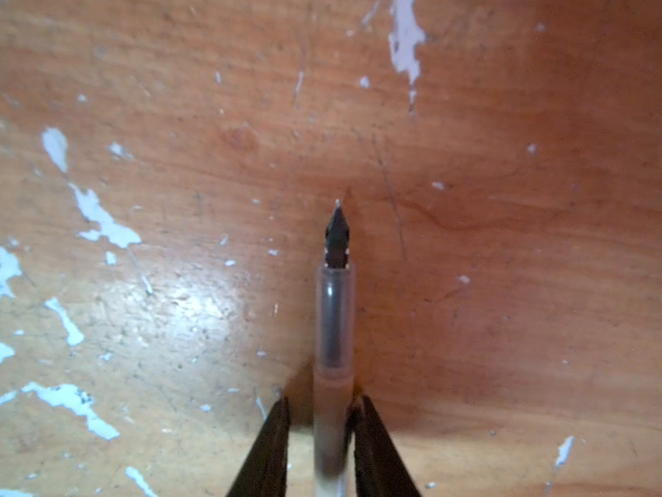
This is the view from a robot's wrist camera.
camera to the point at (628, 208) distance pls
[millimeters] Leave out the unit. 83
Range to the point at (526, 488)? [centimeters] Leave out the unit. 11.1
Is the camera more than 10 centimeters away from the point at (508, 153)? No.
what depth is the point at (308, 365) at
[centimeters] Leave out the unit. 9.3
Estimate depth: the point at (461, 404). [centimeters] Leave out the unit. 10.0
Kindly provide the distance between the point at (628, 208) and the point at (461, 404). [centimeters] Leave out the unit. 7.2
